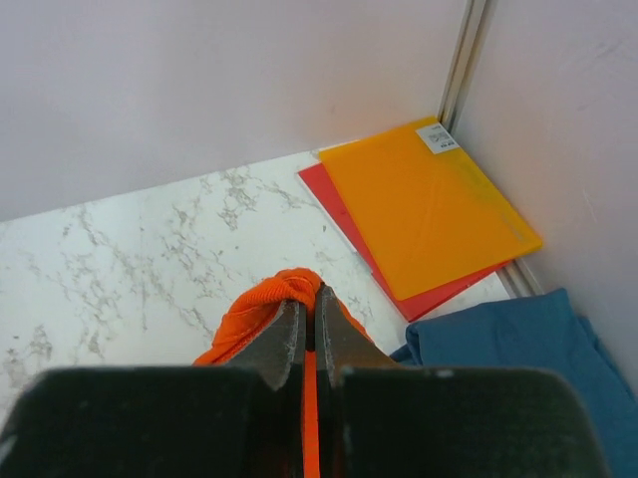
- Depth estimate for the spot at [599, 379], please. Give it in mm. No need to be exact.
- 467 millimeters
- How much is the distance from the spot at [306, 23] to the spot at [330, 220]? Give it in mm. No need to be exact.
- 287 millimeters
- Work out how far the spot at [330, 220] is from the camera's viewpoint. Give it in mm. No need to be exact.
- 635 millimeters
